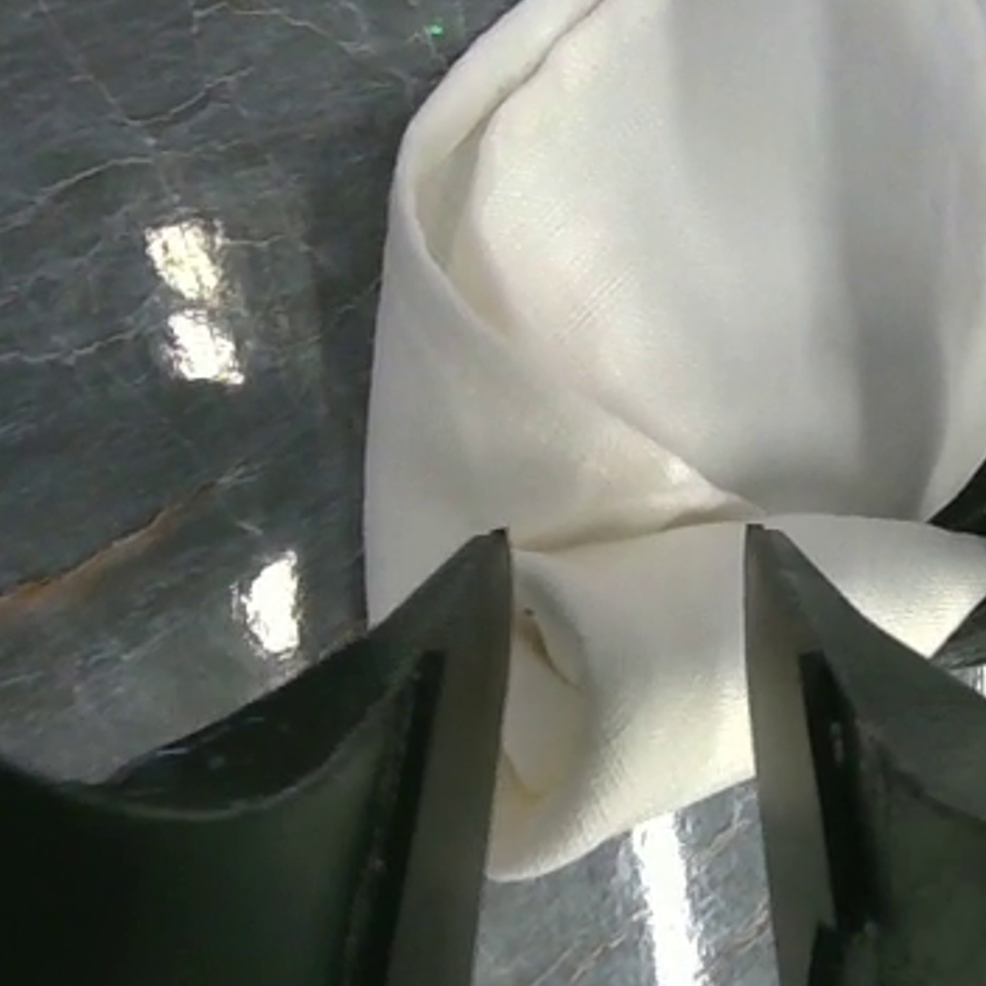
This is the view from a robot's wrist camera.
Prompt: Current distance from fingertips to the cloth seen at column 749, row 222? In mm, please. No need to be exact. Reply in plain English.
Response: Measured at the fingertips, my distance to the cloth is 88 millimetres.

